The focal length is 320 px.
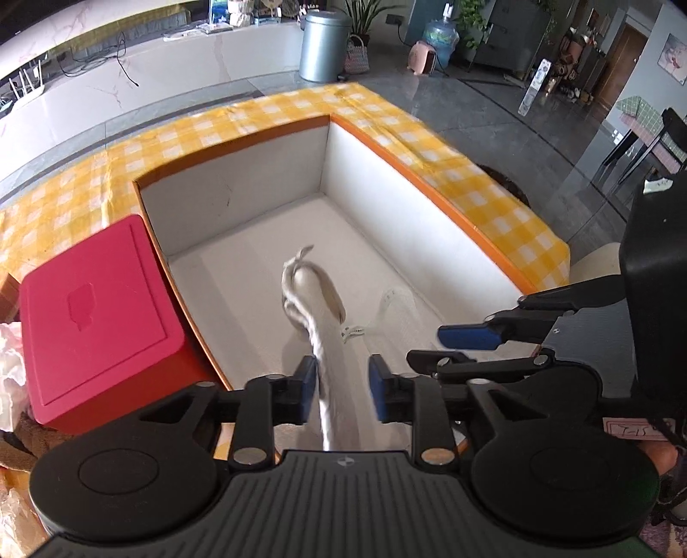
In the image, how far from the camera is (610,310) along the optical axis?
12.5 cm

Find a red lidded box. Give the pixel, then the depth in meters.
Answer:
[99, 313], 0.146 meters

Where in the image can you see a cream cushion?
(313, 296)

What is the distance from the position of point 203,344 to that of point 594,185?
2366mm

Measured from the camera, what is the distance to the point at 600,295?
0.459ft

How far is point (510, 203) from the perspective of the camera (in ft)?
1.515

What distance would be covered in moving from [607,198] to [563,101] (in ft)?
7.384

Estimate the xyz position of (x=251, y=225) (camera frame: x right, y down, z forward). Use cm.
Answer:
(-10.5, -6.9, 34.2)

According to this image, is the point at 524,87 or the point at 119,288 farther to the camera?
the point at 524,87

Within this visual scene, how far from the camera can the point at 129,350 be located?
0.459 feet

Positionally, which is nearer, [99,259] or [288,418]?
[288,418]

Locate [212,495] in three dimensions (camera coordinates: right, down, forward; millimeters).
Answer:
(-25, 38, 46)

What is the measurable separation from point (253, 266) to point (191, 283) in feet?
0.217

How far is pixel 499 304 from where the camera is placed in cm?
25.2

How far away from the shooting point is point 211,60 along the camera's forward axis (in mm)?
1220

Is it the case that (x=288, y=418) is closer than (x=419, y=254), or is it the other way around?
(x=288, y=418)

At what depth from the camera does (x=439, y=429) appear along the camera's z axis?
7.0cm

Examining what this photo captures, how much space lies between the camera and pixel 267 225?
1.136 feet

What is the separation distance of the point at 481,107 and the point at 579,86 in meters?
3.386
